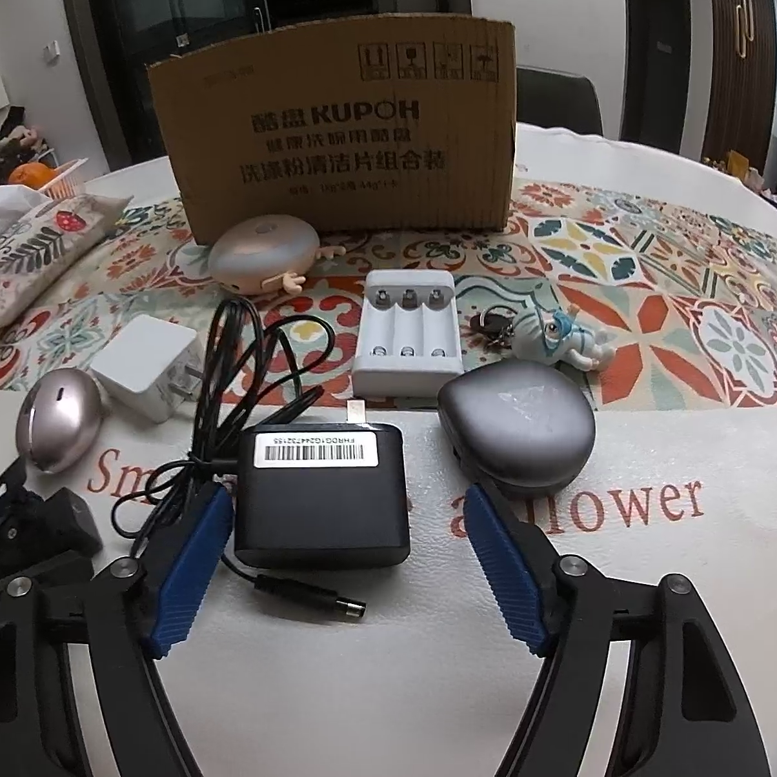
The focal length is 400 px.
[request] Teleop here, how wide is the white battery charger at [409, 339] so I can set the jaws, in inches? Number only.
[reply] 1.9
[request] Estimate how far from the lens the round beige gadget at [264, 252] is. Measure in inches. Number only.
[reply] 8.4
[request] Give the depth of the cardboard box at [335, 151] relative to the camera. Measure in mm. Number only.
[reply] 223
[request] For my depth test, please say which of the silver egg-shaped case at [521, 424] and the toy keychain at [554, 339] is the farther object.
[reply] toy keychain
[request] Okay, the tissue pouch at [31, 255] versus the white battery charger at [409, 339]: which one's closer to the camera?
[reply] white battery charger
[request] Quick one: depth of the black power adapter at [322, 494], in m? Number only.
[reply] 0.111
